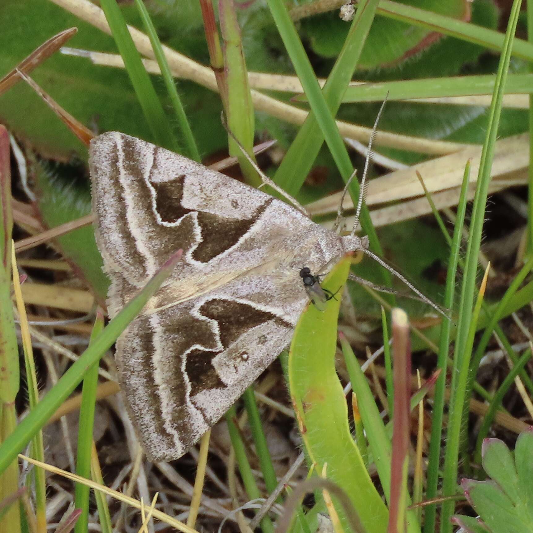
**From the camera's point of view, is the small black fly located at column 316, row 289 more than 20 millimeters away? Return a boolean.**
true

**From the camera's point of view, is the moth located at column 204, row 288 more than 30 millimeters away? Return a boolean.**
true

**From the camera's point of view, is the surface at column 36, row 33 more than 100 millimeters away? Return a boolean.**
false

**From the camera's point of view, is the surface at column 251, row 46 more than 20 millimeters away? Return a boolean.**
true

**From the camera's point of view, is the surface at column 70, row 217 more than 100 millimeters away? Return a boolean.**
false

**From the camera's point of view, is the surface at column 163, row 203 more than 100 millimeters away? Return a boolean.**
false

